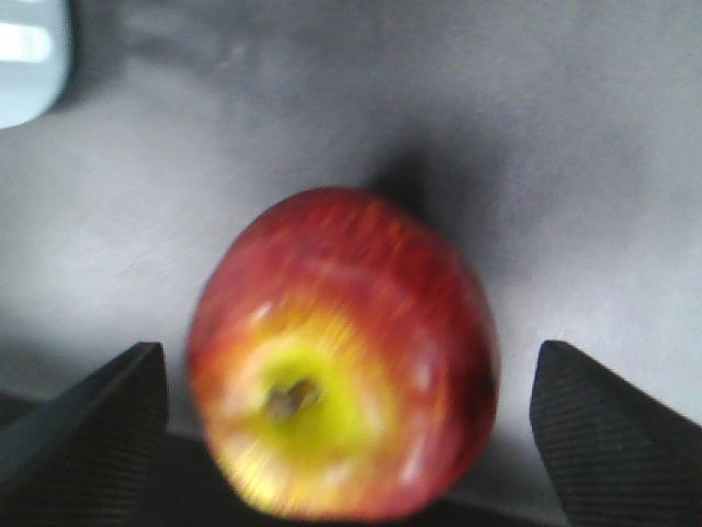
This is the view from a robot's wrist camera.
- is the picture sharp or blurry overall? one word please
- blurry
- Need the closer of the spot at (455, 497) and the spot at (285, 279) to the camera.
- the spot at (285, 279)
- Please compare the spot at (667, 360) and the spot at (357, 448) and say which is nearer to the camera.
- the spot at (357, 448)
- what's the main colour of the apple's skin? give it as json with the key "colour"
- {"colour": "red"}
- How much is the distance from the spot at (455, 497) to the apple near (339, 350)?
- around 121 millimetres
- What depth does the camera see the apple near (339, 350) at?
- around 104 millimetres
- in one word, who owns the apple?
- unknown
